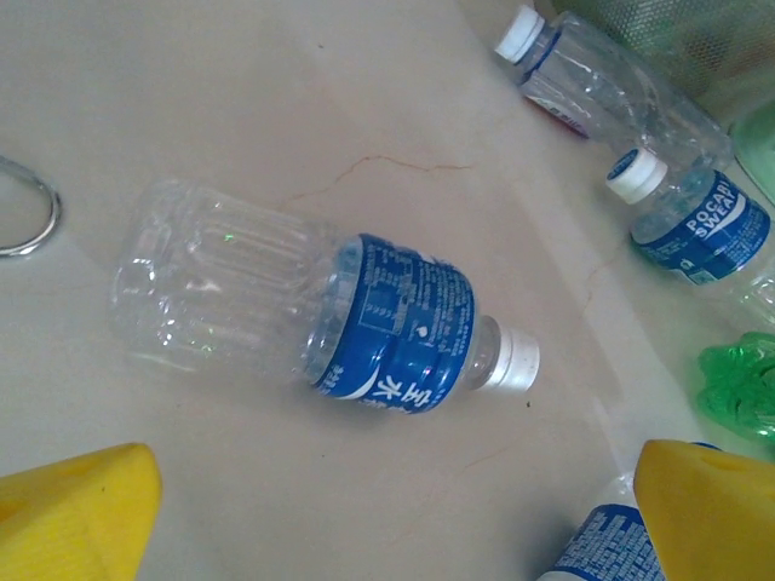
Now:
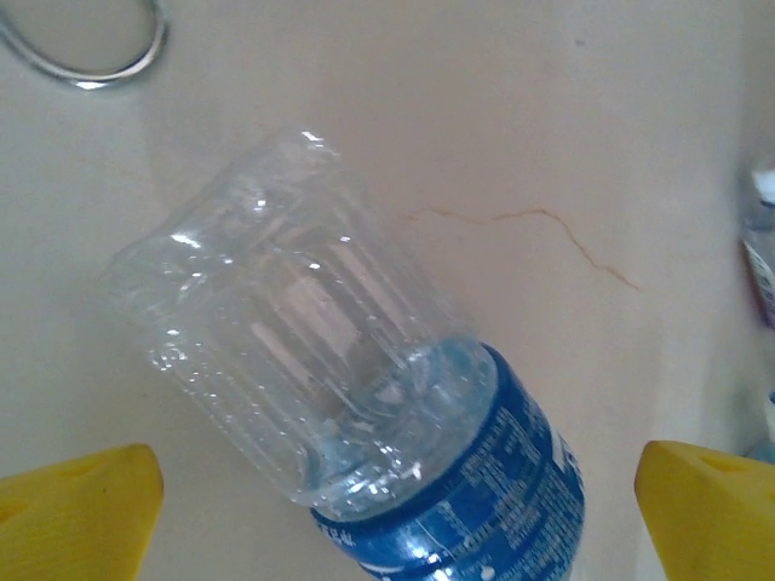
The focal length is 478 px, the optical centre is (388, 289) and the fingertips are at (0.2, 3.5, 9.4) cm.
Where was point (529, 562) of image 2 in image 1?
[443, 313]
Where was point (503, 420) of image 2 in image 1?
[372, 249]
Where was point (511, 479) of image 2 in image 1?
[398, 275]
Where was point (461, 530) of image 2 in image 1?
[388, 314]
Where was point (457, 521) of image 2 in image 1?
[381, 310]
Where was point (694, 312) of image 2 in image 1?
[522, 158]
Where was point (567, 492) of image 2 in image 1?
[443, 271]
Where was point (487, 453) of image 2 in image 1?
[373, 267]
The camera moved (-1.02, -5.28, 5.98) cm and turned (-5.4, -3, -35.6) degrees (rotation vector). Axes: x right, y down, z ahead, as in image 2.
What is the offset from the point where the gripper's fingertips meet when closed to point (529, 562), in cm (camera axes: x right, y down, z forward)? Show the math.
In image 1: (443, 313)
Lens distortion: small
With the camera's turn undone = (443, 313) rotated by (5.4, 3, 35.6) degrees = (456, 306)
Disparity in y = 306 − 562 = -256 px
Pixels from centre = 306 − 289 = 17 px
Depth = (focal length × move down − pixels from centre × move ahead) / disparity = (478 × (-5.28) − 17 × 5.98) / (-256) = (-2523.84 − 101.66) / (-256) = -2625.5 / (-256) = 10.3 cm
Right of the camera = (x − centre x) × depth / focal length = (529 − 388) × 10.3 / 478 = 3.0 cm
Down from the camera = (y − centre y) × depth / focal length = (562 − 289) × 10.3 / 478 = 5.9 cm
Offset = (right, down, depth) − fingertips = (3.0, 5.9, 10.3) − (0.2, 3.5, 9.4) = (2.8, 2.4, 0.9) cm
Between the fingers? no
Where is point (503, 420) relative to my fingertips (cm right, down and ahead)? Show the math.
In image 1: (372, 249)
Lens distortion: small
With the camera's turn undone = (372, 249) rotated by (5.4, 3, 35.6) degrees = (436, 212)
Disparity in y = 212 − 420 = -208 px
Pixels from centre = 212 − 289 = -77 px
Depth = (focal length × move down − pixels from centre × move ahead) / disparity = (478 × (-5.28) − (-77) × 5.98) / (-208) = (-2523.84 − (-460.46)) / (-208) = -2063.38 / (-208) = 9.9 cm
Right of the camera = (x − centre x) × depth / focal length = (503 − 388) × 9.9 / 478 = 2.4 cm
Down from the camera = (y − centre y) × depth / focal length = (420 − 289) × 9.9 / 478 = 2.7 cm
Offset = (right, down, depth) − fingertips = (2.4, 2.7, 9.9) − (0.2, 3.5, 9.4) = (2.2, -0.8, 0.5) cm
Between the fingers? maybe
